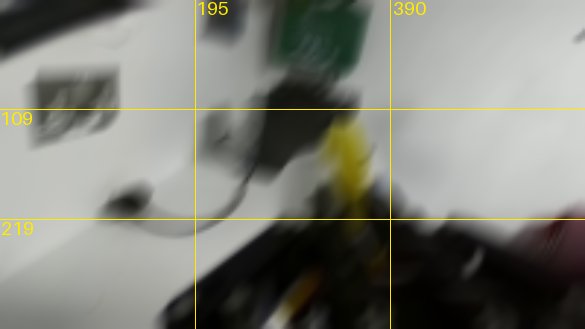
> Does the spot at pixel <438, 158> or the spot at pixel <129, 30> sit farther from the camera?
the spot at pixel <438, 158>
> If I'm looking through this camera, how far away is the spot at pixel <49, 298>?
0.38 metres
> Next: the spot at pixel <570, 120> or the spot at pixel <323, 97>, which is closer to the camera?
the spot at pixel <323, 97>
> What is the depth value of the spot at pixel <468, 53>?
1.29 metres
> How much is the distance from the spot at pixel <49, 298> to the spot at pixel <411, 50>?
1.40 metres
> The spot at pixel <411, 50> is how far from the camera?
1.32 metres
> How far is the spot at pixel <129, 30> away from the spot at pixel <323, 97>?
0.45 metres
